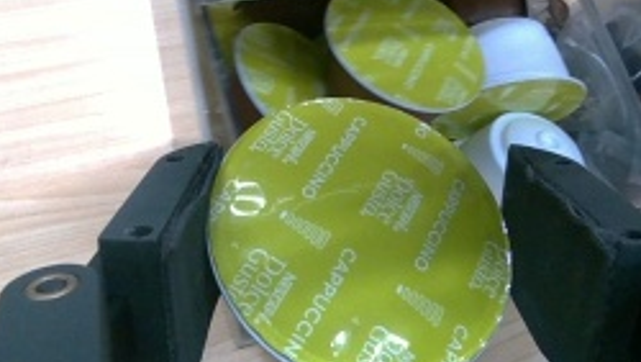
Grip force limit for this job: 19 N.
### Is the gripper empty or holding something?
Holding something

### How far into the scene is the green-lidded coffee capsule at 357,242, counting from the camera? Measure in centimeters.
around 8.9 cm

### Estimate depth: pixel 501,345. Measure in centimeters.
around 21.4 cm

### Compare the depth of pixel 398,147 and pixel 488,60. Which is farther?
pixel 488,60

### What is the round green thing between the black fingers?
It is a Nescafé Dolce Gusto cappuccino capsule.

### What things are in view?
Several coffee capsules, a clear plastic container, a light wooden surface and black gripper fingers.

### At what distance from the camera does pixel 16,255 appear? Measure in centimeters.
around 23.1 cm

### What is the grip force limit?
19 N

